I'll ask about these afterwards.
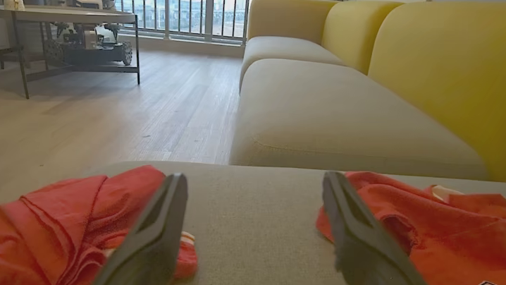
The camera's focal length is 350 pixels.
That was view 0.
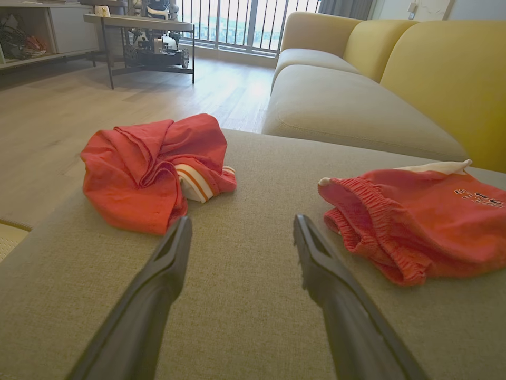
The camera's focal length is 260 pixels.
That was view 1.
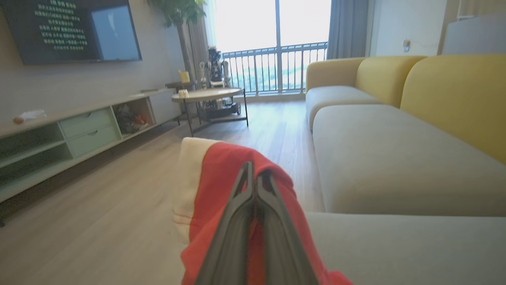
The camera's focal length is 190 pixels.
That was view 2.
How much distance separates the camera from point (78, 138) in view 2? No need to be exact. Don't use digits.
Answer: One hundred forty-eight centimetres.
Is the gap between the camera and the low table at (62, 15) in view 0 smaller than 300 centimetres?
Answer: Yep.
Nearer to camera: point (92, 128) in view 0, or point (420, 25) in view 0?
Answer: Point (420, 25) in view 0.
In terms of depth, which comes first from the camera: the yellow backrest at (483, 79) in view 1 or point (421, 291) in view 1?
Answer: Point (421, 291) in view 1.
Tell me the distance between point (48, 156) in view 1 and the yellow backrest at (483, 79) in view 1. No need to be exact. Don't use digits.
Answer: One hundred sixty-one centimetres.
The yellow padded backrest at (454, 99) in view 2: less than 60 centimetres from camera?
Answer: Nope.
